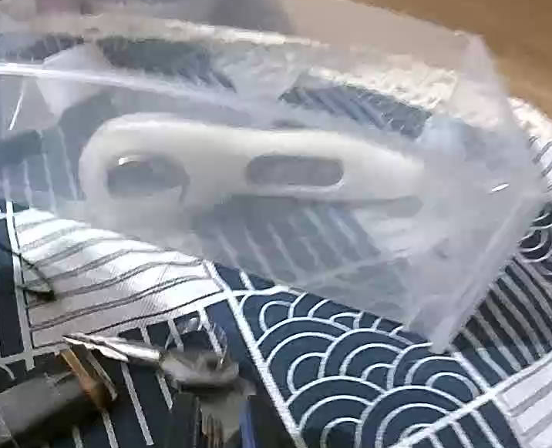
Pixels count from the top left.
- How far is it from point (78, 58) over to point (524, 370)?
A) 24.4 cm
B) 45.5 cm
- A
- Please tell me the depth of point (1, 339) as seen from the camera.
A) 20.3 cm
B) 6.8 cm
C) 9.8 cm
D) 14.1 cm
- D
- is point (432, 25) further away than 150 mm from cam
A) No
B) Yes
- B
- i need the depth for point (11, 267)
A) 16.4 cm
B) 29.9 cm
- A
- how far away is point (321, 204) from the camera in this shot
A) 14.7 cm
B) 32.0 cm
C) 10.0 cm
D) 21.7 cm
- A
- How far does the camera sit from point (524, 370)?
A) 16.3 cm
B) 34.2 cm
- A
